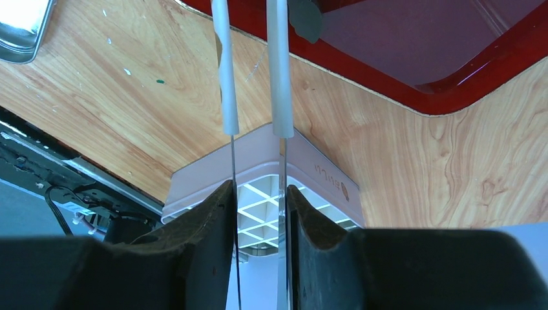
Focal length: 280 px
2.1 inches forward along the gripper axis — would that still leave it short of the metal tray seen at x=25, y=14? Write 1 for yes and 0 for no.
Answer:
1
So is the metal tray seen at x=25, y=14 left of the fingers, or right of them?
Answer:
Left
